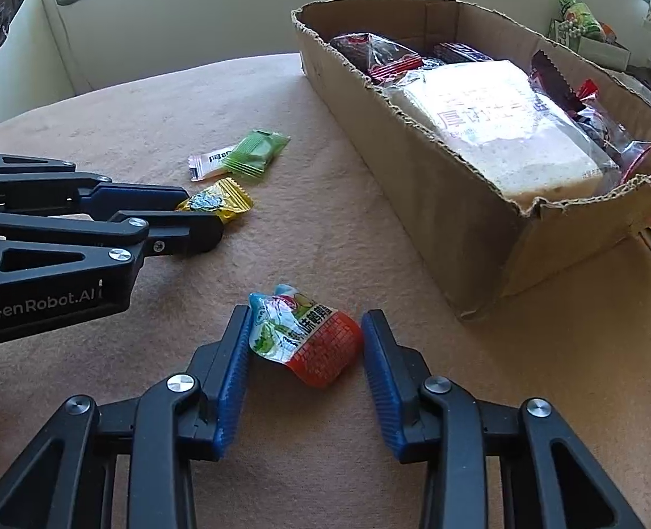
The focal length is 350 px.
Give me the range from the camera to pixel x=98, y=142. It's about 0.234 metres away.
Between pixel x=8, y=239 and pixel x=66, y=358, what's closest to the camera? Pretty sure it's pixel x=8, y=239.
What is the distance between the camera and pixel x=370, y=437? 0.106 metres or so.
